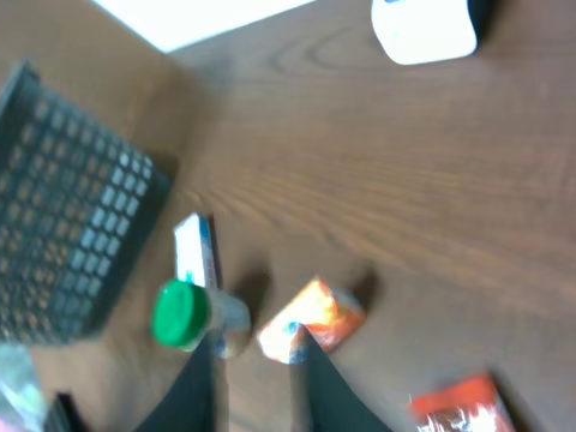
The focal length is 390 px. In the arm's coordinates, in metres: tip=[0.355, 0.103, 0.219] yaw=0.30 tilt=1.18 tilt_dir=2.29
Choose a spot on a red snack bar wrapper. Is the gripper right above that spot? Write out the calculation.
Red snack bar wrapper: at (459, 408)
Where the gripper would land: (516, 424)
Offset right in the image ≈ -0.026 m
Offset up in the image ≈ 0.009 m
Image right, in the arm's axes = (cos(yaw), sin(yaw)) = (cos(0.30), sin(0.30)) = (0.955, 0.296)
Image up, in the arm's axes = (-sin(yaw), cos(yaw)) = (-0.296, 0.955)
Move = offset right * image right + offset up * image up = -0.026 * (0.955, 0.296) + 0.009 * (-0.296, 0.955) = (-0.027, 0.001) m
Target = tip + move = (0.355, 0.103) + (-0.027, 0.001) = (0.328, 0.104) m
Length of the move = sqrt((-0.027)^2 + 0.001^2) = 0.027 m
Lined up (within 0.02 m)? 0.027 >= 0.02, so no
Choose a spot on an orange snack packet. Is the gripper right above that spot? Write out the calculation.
Orange snack packet: at (322, 310)
Where the gripper would land: (516, 424)
Offset right in the image ≈ -0.097 m
Offset up in the image ≈ 0.081 m
Image right, in the arm's axes = (cos(yaw), sin(yaw)) = (cos(0.30), sin(0.30)) = (0.955, 0.296)
Image up, in the arm's axes = (-sin(yaw), cos(yaw)) = (-0.296, 0.955)
Move = offset right * image right + offset up * image up = -0.097 * (0.955, 0.296) + 0.081 * (-0.296, 0.955) = (-0.117, 0.049) m
Target = tip + move = (0.355, 0.103) + (-0.117, 0.049) = (0.238, 0.152) m
Length of the move = sqrt((-0.117)^2 + 0.049^2) = 0.127 m
Lined up (within 0.02 m)? 0.127 >= 0.02, so no
